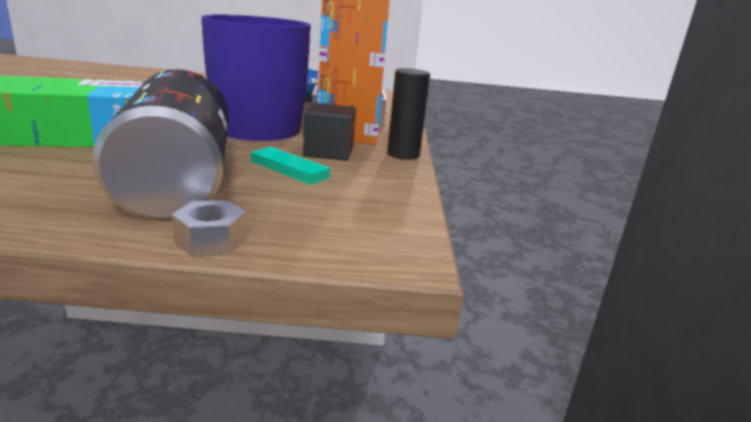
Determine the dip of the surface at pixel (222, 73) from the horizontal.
About 87 degrees.
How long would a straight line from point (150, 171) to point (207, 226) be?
About 2.0 inches.
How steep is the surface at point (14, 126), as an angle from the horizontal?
About 90 degrees.
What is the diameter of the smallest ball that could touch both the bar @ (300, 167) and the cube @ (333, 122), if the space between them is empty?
About 0.7 inches.
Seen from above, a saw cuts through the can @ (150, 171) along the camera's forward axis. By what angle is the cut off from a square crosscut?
About 77 degrees.
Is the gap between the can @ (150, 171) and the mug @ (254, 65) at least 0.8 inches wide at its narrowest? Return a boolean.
True
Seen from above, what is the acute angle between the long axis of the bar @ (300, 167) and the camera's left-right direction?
About 37 degrees.
